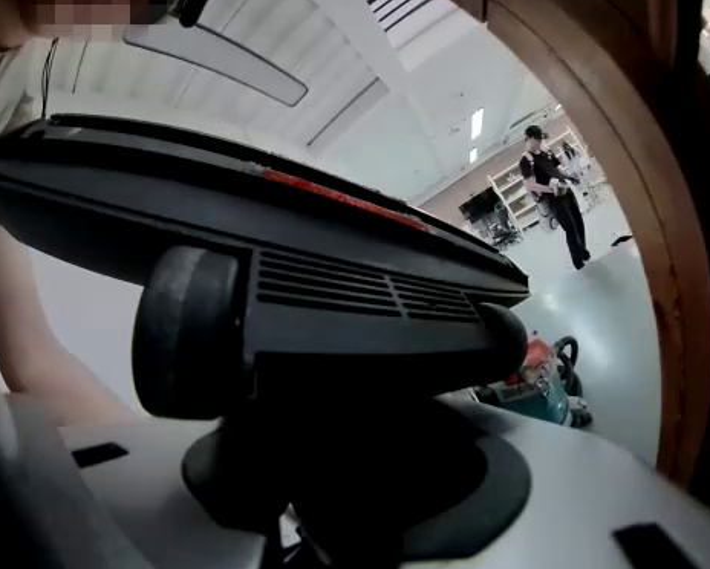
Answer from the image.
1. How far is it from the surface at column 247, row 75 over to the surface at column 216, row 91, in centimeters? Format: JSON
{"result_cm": 48}
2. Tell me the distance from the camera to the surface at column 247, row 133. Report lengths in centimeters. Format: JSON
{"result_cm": 165}
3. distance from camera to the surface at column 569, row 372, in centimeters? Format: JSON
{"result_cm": 69}
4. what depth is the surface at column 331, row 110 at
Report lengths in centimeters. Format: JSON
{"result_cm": 197}
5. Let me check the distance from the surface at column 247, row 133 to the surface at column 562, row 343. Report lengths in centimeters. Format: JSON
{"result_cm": 248}
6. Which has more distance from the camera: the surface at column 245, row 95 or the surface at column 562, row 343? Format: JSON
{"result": "surface at column 245, row 95"}
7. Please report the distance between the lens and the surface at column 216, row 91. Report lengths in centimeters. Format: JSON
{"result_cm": 120}
